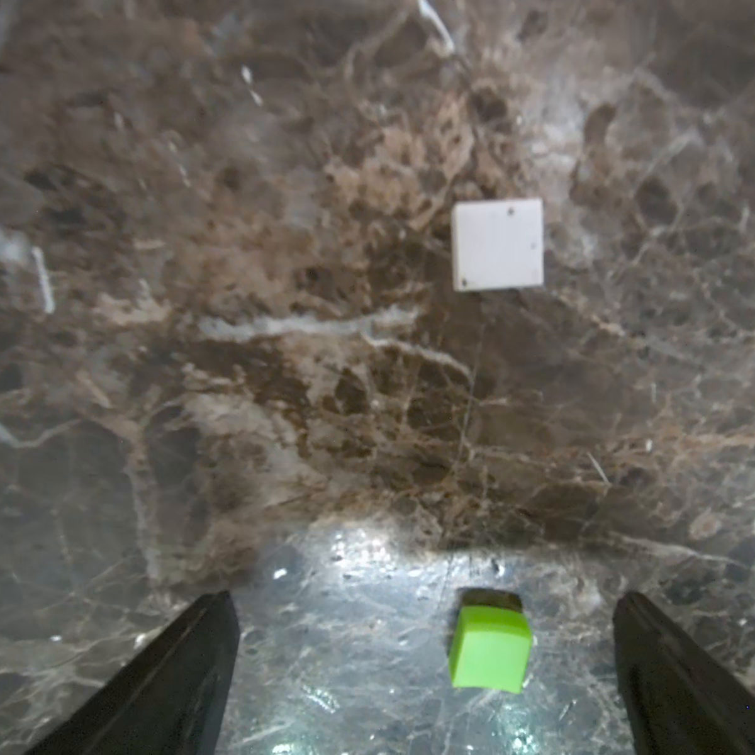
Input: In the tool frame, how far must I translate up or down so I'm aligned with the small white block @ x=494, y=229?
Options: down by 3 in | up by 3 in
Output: up by 3 in
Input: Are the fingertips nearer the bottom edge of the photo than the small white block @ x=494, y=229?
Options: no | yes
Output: yes
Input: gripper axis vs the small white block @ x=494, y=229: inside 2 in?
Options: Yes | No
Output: No
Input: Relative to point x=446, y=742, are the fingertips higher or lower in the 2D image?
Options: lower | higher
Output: higher
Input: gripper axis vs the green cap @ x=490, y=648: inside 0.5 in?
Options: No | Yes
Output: No
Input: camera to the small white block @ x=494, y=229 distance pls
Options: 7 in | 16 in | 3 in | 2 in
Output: 3 in
